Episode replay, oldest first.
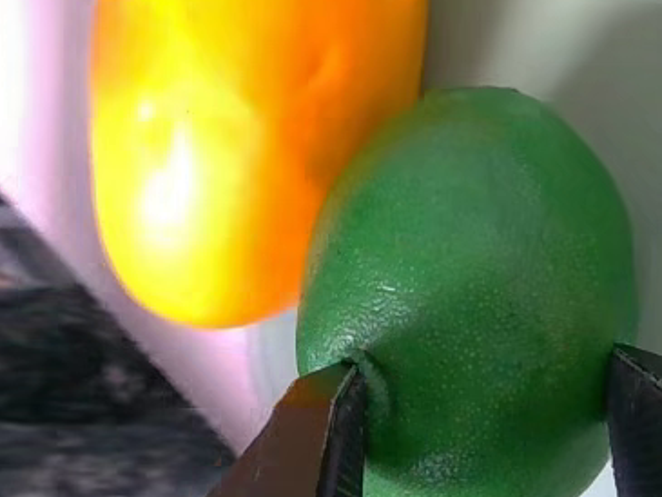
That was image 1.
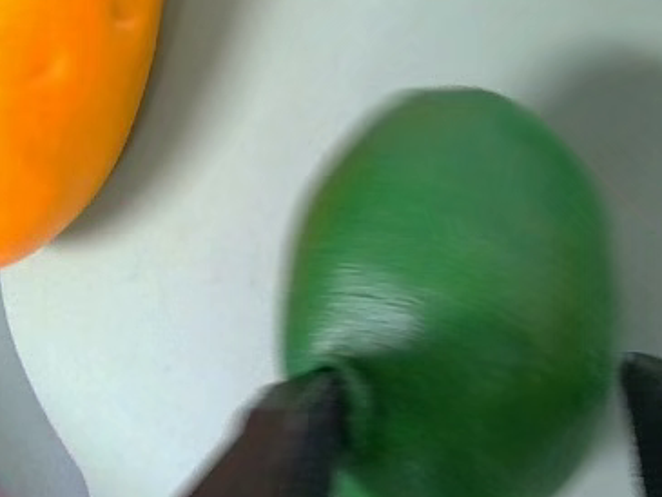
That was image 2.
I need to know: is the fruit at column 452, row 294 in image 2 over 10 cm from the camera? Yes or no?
No.
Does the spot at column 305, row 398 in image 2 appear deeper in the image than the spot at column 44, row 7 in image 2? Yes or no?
No.
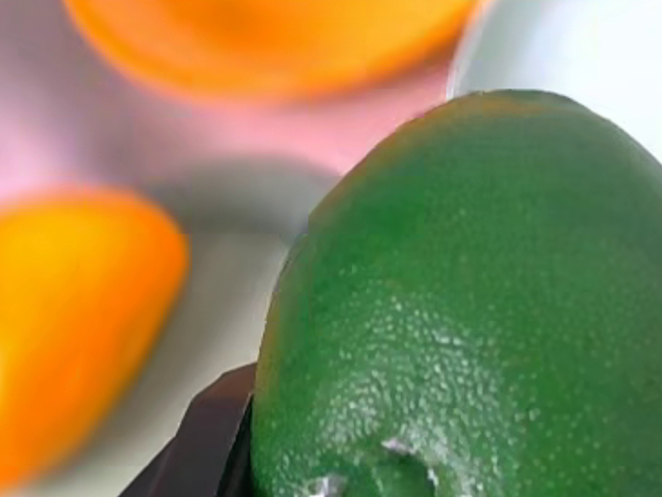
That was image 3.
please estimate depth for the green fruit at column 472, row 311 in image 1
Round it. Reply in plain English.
I'd say 9 cm.
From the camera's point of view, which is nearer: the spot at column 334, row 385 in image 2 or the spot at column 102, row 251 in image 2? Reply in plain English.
The spot at column 334, row 385 in image 2 is closer to the camera.
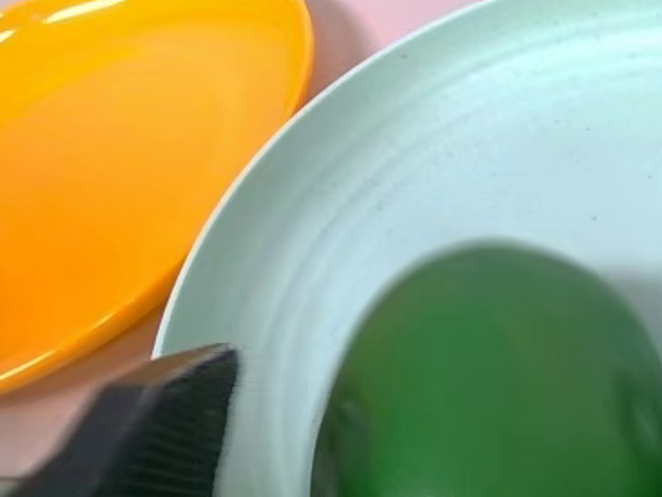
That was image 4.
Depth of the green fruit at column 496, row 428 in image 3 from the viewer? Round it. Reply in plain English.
Around 6 cm.
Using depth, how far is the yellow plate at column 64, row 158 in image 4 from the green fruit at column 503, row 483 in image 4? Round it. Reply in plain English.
My estimate is 23 cm.
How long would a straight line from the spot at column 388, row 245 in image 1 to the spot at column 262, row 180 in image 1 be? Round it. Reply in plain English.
Roughly 4 cm.
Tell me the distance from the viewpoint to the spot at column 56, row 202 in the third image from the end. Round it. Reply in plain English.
Maybe 17 cm.
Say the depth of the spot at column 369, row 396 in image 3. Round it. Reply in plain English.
About 6 cm.
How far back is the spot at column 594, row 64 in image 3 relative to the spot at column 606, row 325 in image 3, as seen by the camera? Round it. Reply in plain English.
Just about 13 cm.
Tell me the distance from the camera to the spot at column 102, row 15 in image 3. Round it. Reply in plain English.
It's 25 cm away.
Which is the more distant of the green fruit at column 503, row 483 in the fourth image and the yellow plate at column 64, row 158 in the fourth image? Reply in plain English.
I think the yellow plate.
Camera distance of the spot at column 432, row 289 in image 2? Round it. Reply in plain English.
I'd estimate 9 cm.
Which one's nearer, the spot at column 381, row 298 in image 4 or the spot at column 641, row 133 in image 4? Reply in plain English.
The spot at column 381, row 298 in image 4, it seems.
